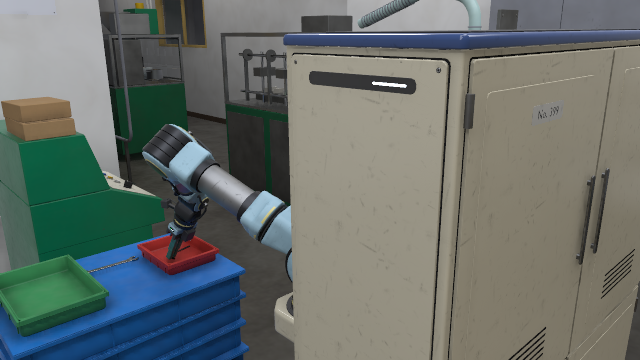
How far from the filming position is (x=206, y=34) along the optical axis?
8.18 metres

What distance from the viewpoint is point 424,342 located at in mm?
553

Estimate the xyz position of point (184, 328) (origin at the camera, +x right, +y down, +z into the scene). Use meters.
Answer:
(-0.388, 0.425, 1.448)

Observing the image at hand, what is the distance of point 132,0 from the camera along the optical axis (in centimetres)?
988.4

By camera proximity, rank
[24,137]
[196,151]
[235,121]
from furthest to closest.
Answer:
[235,121], [24,137], [196,151]

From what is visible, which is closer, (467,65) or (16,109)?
(467,65)

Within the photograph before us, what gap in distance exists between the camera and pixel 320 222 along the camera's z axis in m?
0.64

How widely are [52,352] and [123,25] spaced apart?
509.6cm

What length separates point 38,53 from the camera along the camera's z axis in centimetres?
229.0

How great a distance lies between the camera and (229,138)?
4441 millimetres

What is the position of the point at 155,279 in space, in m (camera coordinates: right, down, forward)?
(-0.477, 0.289, 1.469)

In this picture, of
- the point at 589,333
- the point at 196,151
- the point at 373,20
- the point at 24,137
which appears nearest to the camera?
the point at 589,333

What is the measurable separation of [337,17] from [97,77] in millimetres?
1664

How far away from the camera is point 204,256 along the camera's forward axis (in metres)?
1.54

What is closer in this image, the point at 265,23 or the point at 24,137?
the point at 24,137

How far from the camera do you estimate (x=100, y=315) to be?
1285 millimetres

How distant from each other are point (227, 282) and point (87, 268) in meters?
0.43

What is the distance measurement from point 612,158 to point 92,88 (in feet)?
7.70

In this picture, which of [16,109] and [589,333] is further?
[16,109]

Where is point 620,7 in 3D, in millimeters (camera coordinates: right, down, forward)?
(2036, -1169, 3431)

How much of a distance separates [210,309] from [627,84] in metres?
1.19

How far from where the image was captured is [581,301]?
824mm
